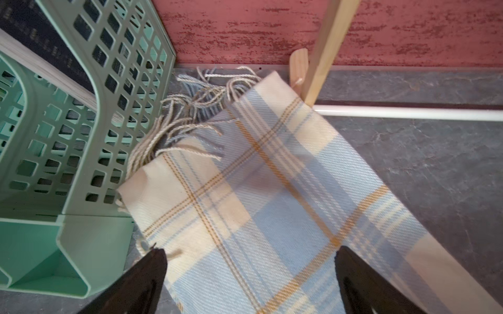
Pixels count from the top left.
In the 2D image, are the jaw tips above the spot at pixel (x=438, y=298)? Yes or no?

Yes

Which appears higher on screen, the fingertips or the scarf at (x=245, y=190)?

The scarf at (x=245, y=190)

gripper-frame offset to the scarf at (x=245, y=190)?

Left: 0.2 inches, down: 2.0 inches, forward: 4.7 inches

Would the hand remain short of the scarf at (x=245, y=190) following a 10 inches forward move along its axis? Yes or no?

No

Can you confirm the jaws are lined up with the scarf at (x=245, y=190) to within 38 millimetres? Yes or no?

No

